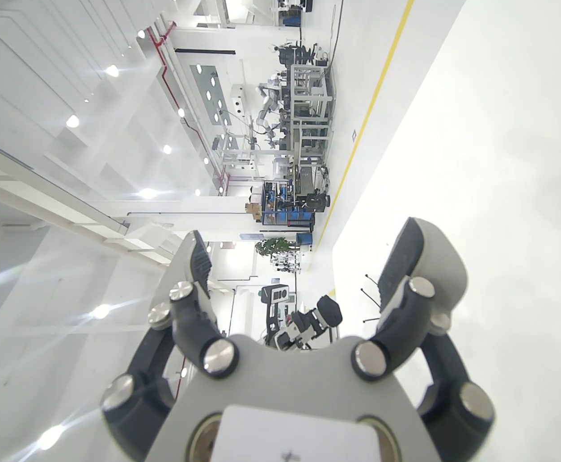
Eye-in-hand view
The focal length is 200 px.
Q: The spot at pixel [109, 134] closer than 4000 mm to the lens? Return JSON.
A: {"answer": false}
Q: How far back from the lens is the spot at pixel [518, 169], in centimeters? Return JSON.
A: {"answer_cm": 16}
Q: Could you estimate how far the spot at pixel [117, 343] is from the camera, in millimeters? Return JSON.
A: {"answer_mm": 7766}
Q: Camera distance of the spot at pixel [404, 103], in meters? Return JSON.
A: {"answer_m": 1.40}
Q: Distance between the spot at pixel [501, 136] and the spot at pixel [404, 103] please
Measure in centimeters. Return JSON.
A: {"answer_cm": 170}
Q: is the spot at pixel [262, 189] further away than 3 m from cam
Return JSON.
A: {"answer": true}
